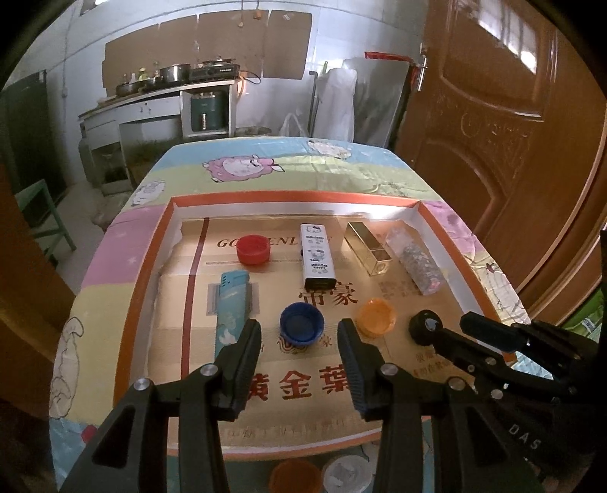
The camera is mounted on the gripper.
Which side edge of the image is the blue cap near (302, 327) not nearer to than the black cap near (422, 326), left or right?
right

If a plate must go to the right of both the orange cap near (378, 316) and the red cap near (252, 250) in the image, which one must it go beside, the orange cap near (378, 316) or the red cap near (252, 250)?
the orange cap

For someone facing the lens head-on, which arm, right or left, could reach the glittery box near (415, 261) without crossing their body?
left

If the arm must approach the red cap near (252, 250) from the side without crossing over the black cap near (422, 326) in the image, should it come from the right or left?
left

